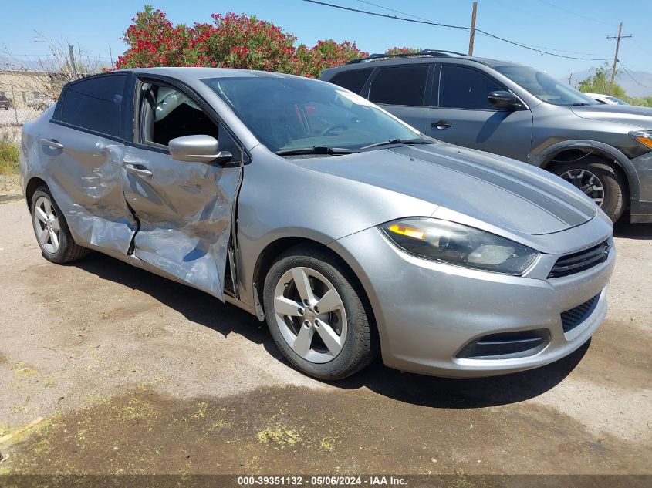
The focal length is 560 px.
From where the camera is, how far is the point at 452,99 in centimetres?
669

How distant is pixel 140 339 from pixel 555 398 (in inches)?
101

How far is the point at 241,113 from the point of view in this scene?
353 centimetres

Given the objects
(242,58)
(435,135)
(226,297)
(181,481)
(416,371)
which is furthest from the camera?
(242,58)

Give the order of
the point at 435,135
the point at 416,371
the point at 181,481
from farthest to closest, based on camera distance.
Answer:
the point at 435,135, the point at 416,371, the point at 181,481

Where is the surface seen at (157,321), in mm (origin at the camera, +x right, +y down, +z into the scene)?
(-1190, 551, 3994)

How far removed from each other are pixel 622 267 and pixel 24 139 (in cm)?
557

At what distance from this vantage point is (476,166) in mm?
3459

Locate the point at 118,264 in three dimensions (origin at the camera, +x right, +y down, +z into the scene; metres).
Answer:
(-1.93, 0.19, 5.26)

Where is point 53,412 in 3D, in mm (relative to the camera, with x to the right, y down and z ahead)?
(-1404, 867, 2910)

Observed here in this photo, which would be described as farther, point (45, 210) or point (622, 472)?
point (45, 210)

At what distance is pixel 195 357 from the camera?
3482 millimetres

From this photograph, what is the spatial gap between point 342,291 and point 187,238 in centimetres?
135

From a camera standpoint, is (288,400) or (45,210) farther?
(45,210)

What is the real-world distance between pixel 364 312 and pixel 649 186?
169 inches

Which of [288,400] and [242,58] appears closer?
[288,400]

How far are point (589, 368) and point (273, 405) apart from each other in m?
1.88

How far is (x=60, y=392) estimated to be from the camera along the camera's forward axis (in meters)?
3.09

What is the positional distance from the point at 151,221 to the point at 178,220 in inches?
13.3

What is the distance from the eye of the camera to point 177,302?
170 inches

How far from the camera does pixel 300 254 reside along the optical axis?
301cm

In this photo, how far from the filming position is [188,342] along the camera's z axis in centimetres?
368

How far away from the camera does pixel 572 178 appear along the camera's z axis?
6086mm
